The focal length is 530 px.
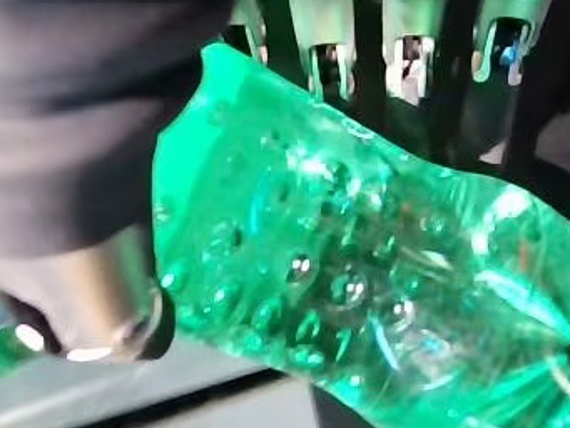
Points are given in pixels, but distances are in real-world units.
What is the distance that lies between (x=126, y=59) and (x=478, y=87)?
0.337ft

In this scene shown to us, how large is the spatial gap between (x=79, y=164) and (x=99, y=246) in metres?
0.02

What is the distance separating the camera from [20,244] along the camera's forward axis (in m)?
0.07

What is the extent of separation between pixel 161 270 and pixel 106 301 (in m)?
0.05

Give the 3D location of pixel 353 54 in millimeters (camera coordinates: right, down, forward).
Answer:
(22, -50, 165)

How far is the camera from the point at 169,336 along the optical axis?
4.00 inches

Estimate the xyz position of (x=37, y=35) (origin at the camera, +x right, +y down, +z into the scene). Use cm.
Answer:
(-2.2, -1.6, 4.9)

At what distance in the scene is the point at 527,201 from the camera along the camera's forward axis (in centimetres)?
12.1

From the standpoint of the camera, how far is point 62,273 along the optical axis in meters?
0.07

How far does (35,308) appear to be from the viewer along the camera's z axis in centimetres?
8.2

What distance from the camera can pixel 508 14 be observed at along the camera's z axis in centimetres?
11.4

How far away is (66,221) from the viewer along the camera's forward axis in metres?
0.07

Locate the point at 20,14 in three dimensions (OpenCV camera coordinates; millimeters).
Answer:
(-23, -17, 48)

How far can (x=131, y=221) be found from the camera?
7.3 centimetres

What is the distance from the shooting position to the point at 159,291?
9.2 cm
